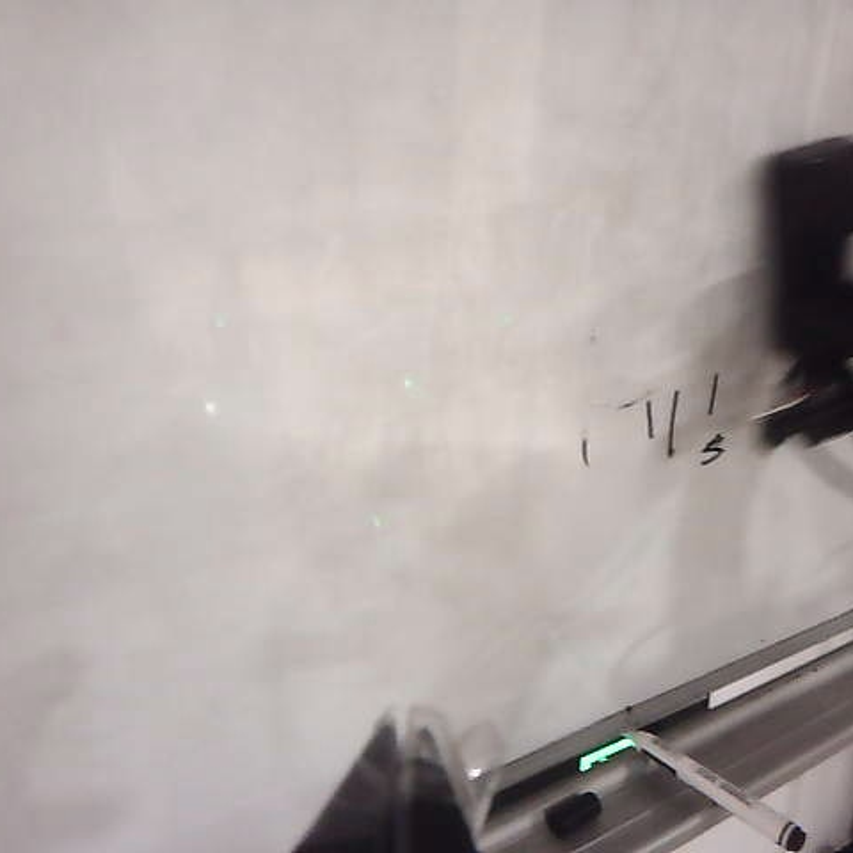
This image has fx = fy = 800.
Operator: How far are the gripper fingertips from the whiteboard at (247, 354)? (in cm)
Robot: 25 centimeters
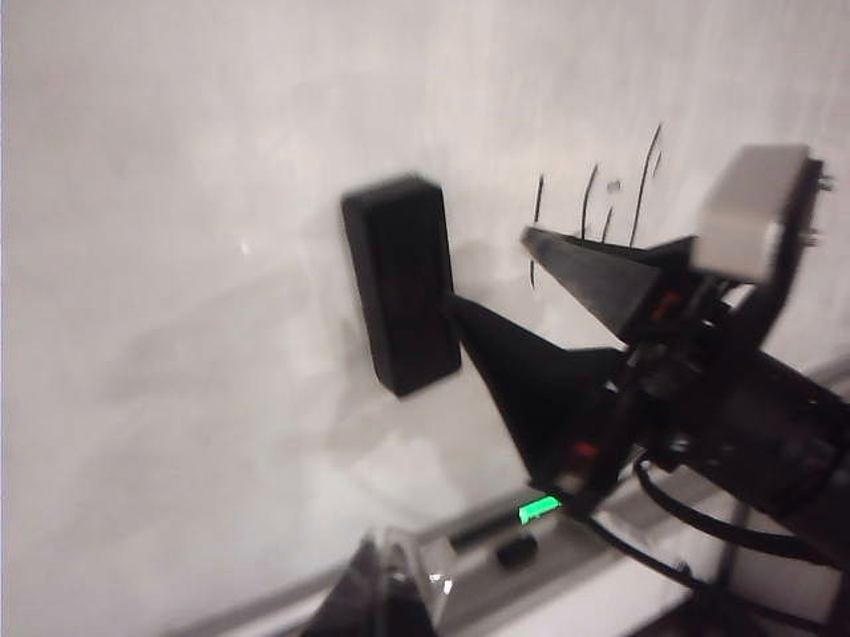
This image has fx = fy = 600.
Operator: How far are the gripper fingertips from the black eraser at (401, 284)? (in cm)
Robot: 25 centimeters
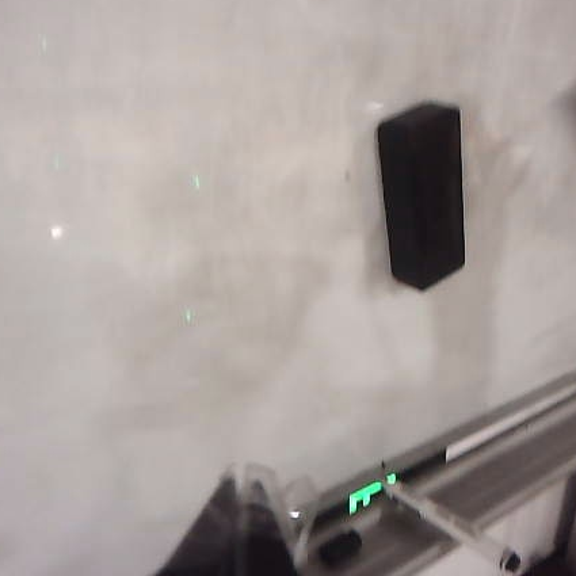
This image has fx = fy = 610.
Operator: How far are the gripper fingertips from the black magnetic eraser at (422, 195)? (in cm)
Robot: 34 centimeters
